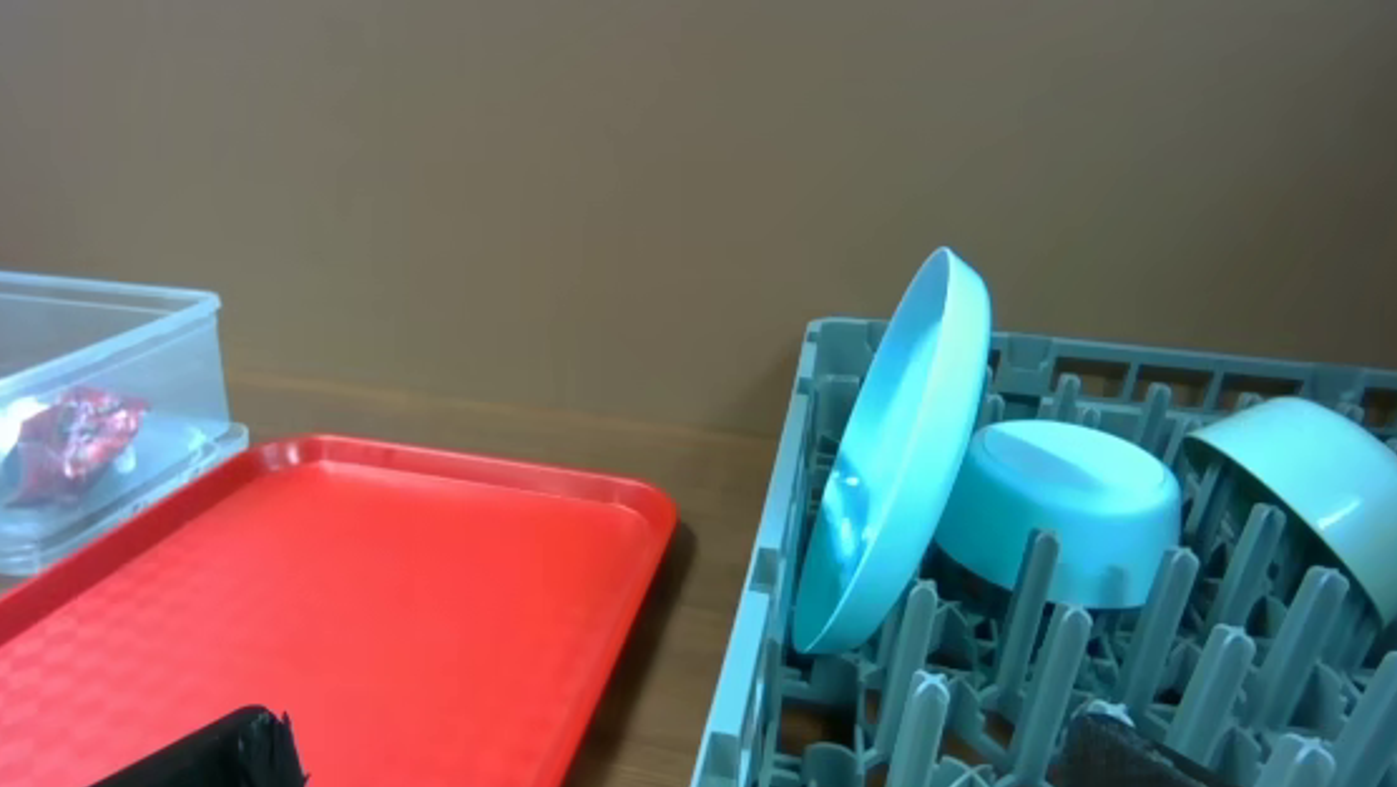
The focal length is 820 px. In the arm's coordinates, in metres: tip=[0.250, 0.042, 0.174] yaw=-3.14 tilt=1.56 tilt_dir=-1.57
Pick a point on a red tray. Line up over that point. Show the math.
Red tray: at (383, 589)
Where the gripper would land: below the image
Error right in the image ≈ -0.149 m
Error up in the image ≈ 0.288 m
Image right, in the arm's axes = (cos(yaw), sin(yaw)) = (cos(-3.14), sin(-3.14)) = (-1.000, -0.002)
Image up, in the arm's axes = (-sin(yaw), cos(yaw)) = (0.002, -1.000)
Move = error right × image right + error up × image up = -0.149 × (-1.000, -0.002) + 0.288 × (0.002, -1.000) = (0.150, -0.288) m
Goal = tip + move = (0.250, 0.042) + (0.150, -0.288) = (0.400, -0.246) m
Length of the move = √(0.150² + (-0.288)²) = 0.325 m
Lined up before the move (within 0.02 m)? 0.325 ≥ 0.02, so no
